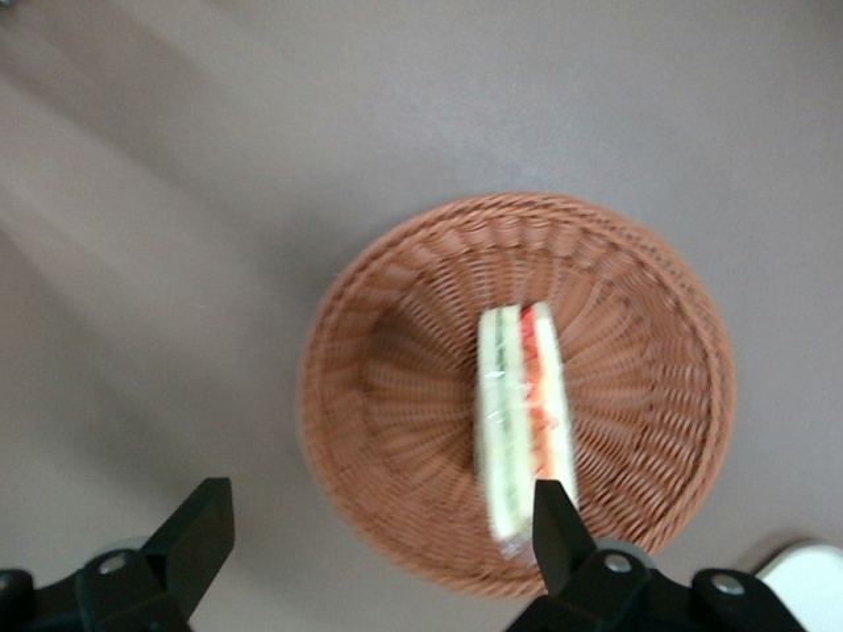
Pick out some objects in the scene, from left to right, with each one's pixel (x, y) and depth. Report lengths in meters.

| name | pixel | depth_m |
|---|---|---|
| brown wicker basket | [386, 394] | 0.392 |
| wrapped sandwich | [524, 432] | 0.304 |

